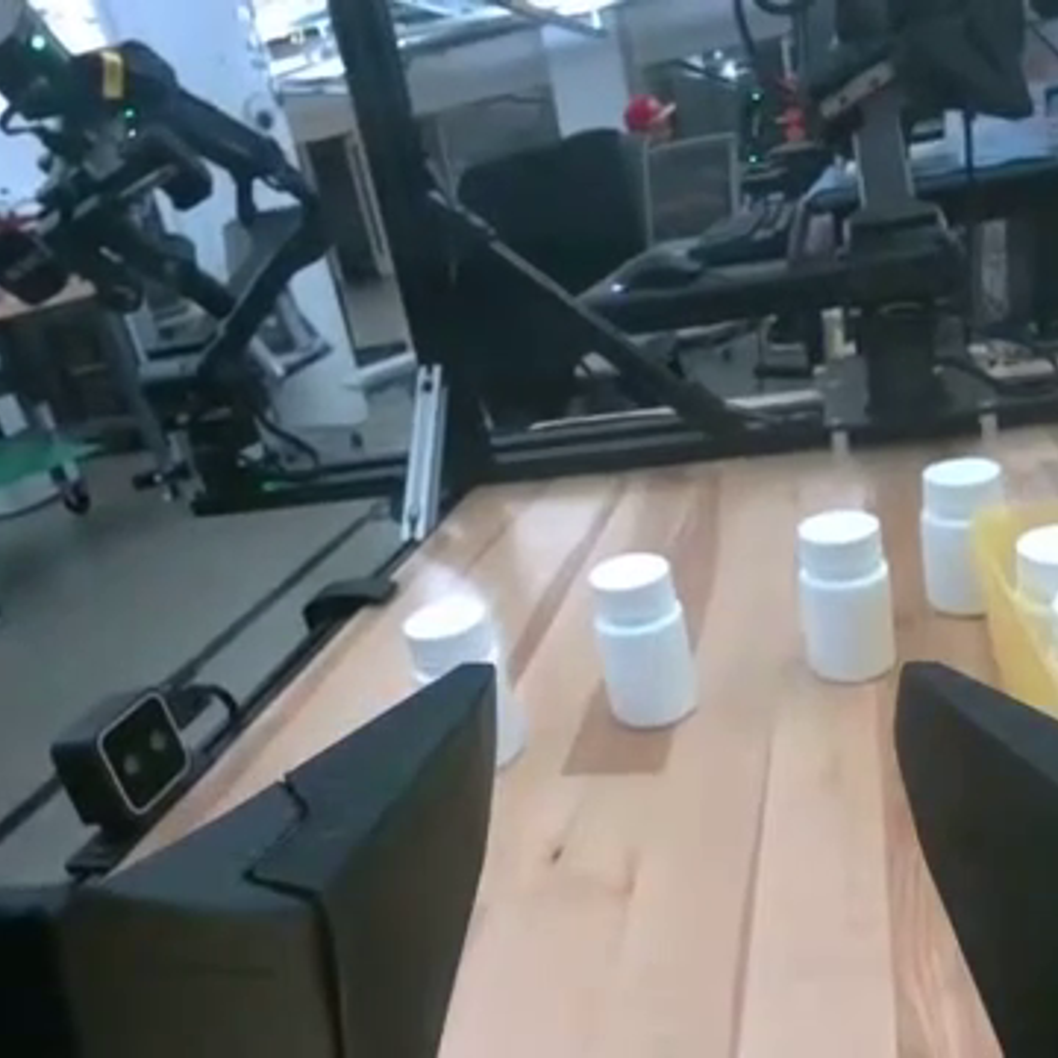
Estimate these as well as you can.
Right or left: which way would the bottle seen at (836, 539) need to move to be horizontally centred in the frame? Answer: left
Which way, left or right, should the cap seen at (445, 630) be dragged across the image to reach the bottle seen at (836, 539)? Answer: right
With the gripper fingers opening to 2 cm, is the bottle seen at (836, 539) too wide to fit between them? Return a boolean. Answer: true
